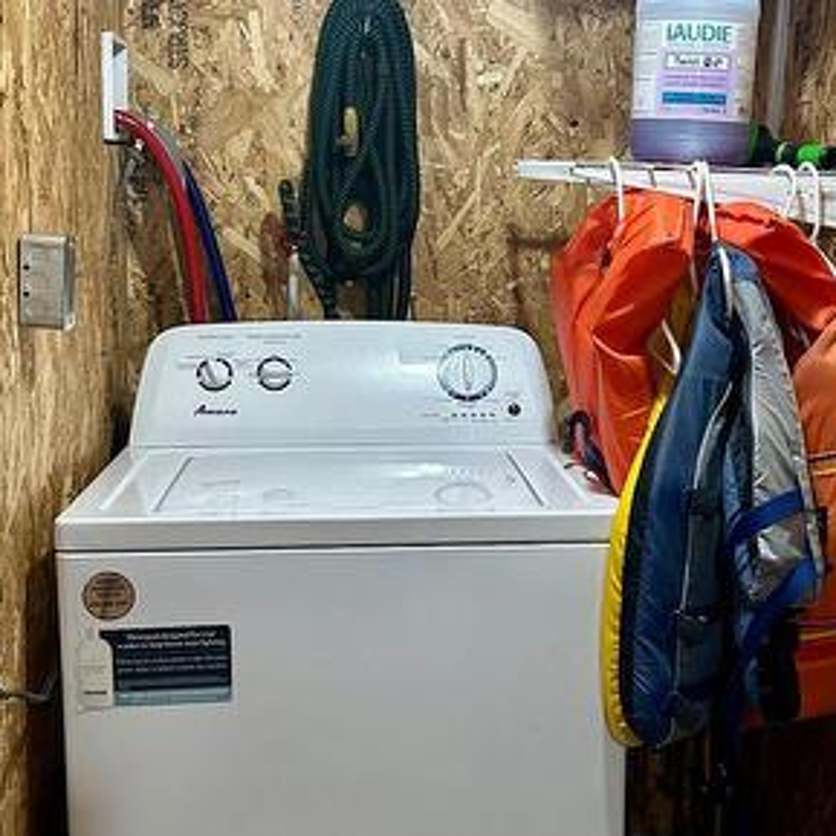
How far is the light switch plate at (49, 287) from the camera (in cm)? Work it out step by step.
Endpoints: (47, 234), (46, 330)
Physical span: about 10.1 cm
Span in pixels = sqrt((47 - 46)^2 + (330 - 234)^2) = 96 px
Focal length: about 1250 px
Depth = focal length * physical span / span in pixels = 1250 * 10.1 / 96 = 131.5 cm
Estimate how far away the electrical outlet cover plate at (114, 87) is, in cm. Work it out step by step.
Endpoints: (114, 32), (115, 144)
Physical span: about 16.1 cm
Span in pixels = sqrt((115 - 114)^2 + (144 - 32)^2) = 112 px
Depth = focal length * physical span / span in pixels = 1250 * 16.1 / 112 = 179.7 cm
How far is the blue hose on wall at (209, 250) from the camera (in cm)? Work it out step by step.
Endpoints: (188, 162), (223, 321)
Physical span: about 25.2 cm
Span in pixels = sqrt((223 - 188)^2 + (321 - 162)^2) = 163 px
Depth = focal length * physical span / span in pixels = 1250 * 25.2 / 163 = 193.3 cm
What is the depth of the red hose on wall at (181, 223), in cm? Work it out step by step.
Endpoints: (130, 109), (208, 322)
Physical span: about 34.3 cm
Span in pixels = sqrt((208 - 130)^2 + (322 - 109)^2) = 227 px
Depth = focal length * physical span / span in pixels = 1250 * 34.3 / 227 = 188.9 cm
